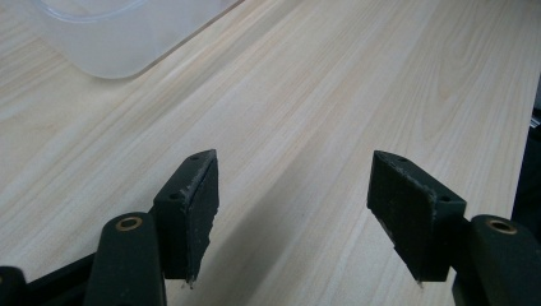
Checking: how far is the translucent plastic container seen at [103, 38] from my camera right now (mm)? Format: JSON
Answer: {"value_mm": 120}
